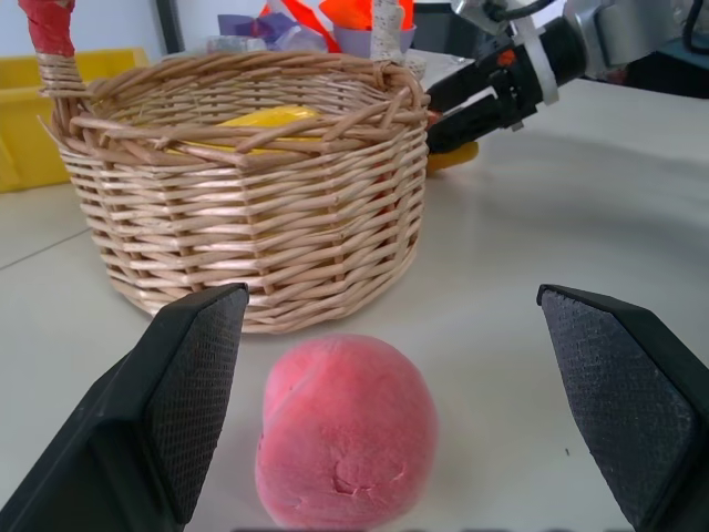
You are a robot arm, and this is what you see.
> What's the depth to pixel [296, 458]?
12.8 centimetres
> Check whether the distance from the camera to pixel [168, 71] is below 20 centimetres. (Y/N)
N
> i need the depth for pixel [225, 255]
18.9 centimetres
